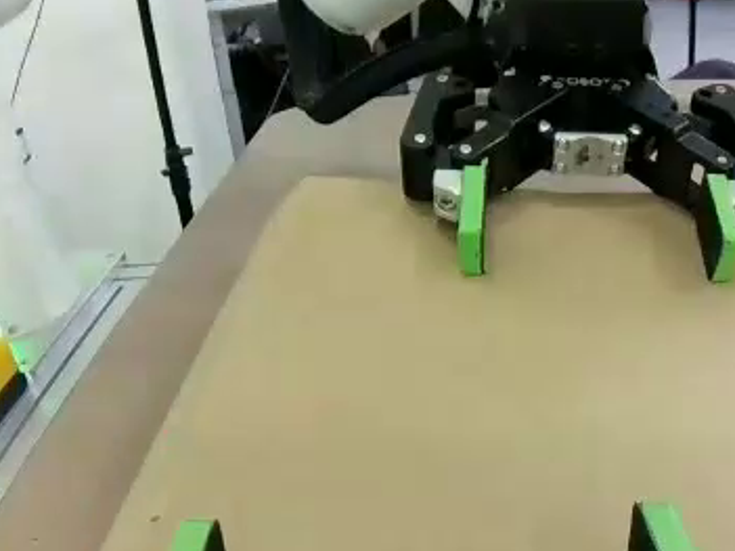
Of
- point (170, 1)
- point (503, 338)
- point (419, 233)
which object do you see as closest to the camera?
point (503, 338)

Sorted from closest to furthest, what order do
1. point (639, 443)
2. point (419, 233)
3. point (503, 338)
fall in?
1. point (639, 443)
2. point (503, 338)
3. point (419, 233)

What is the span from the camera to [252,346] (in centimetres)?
21.4

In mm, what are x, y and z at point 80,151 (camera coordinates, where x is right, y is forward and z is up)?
(-738, 1844, 320)

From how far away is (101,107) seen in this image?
1798mm

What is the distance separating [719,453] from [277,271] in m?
0.159

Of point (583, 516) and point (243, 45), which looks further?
point (243, 45)

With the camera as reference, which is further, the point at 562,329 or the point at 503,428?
the point at 562,329

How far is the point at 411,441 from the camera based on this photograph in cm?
17.4

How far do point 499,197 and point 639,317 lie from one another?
0.100 metres

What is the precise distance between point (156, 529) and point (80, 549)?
0.158m

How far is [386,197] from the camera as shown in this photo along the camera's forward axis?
0.318 meters

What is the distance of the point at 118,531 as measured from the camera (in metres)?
0.155

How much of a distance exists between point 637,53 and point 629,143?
4.6cm

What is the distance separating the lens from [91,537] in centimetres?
28.9

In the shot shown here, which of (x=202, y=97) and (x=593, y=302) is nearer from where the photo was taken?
(x=593, y=302)

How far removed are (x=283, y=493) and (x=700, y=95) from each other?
24.7 cm

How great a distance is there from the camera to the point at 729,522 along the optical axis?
149 mm

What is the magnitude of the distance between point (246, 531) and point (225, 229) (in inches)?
15.95

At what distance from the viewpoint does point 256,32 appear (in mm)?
3129

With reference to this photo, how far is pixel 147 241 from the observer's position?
1970 mm

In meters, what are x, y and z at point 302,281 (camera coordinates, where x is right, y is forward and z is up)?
(-0.022, 0.258, -0.002)

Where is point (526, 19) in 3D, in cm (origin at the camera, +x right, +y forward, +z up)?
(6.8, 31.1, 11.1)
